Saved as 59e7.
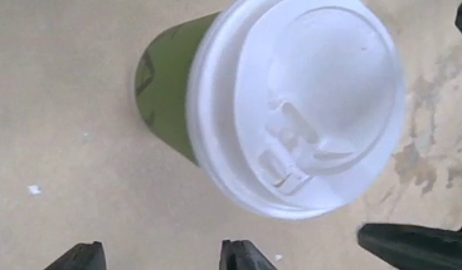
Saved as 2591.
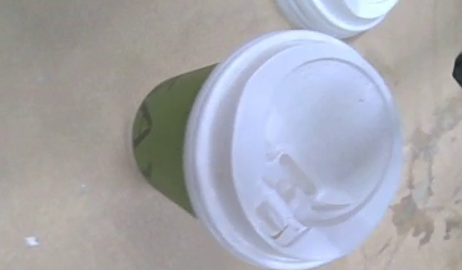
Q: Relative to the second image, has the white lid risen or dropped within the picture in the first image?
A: Risen.
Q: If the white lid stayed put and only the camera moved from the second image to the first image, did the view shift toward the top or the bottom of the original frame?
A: The bottom.
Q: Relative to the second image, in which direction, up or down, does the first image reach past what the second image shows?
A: Down.
